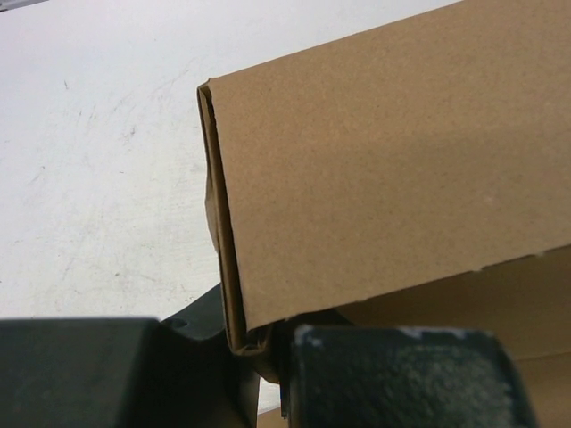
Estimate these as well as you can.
[request] How much greater is the camera distance to the spot at (x=394, y=161) than to the spot at (x=155, y=363)?
(1) 60 mm
(2) 33 mm
[reply] 2
[request] Check: the spot at (x=516, y=251) nearer than 130 mm to camera?
(1) No
(2) Yes
[reply] 2
[request] Guess how far the spot at (x=492, y=68) is from the lens.
(1) 35 mm
(2) 18 mm
(3) 70 mm
(4) 138 mm
[reply] 3
[request] How far from the camera would you say the spot at (x=481, y=82) is?
(1) 69 mm
(2) 47 mm
(3) 101 mm
[reply] 1
[request] Along the viewing direction, how far away is the spot at (x=402, y=135)?
(1) 66 mm
(2) 141 mm
[reply] 1
[request] From the viewpoint of this shot, is the spot at (x=194, y=117) under 550 mm away?
(1) No
(2) Yes
[reply] 2
[request] How far is the spot at (x=194, y=117) from the spot at (x=155, y=363)?
(1) 628 mm
(2) 1197 mm
(3) 329 mm
(4) 173 mm
[reply] 3
